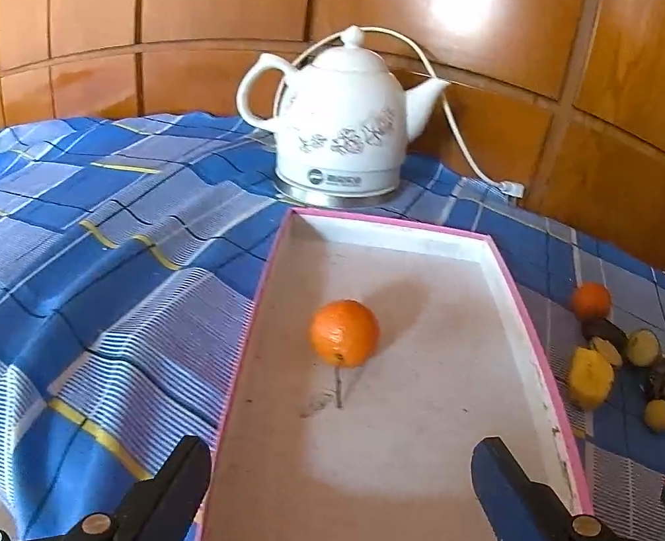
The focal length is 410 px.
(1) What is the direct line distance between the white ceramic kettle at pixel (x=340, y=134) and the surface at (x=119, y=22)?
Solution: About 0.655 m
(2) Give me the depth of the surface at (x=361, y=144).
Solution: About 0.408 m
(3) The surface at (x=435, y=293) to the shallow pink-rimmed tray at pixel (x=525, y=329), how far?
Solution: About 0.084 m
